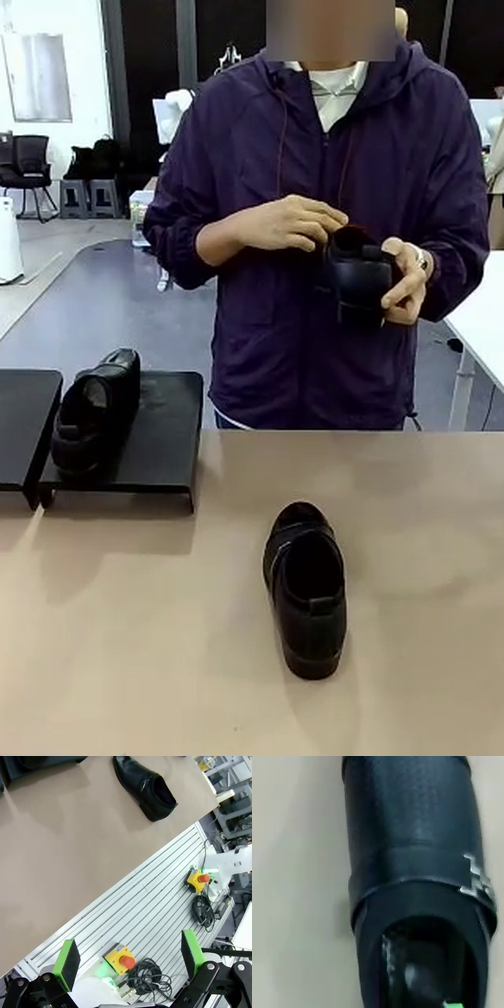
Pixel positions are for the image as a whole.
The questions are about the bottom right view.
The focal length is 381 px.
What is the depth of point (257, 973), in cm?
29.4
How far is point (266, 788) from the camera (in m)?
0.27
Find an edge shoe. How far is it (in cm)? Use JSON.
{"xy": [415, 826], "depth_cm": 19.1}
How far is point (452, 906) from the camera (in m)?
0.17
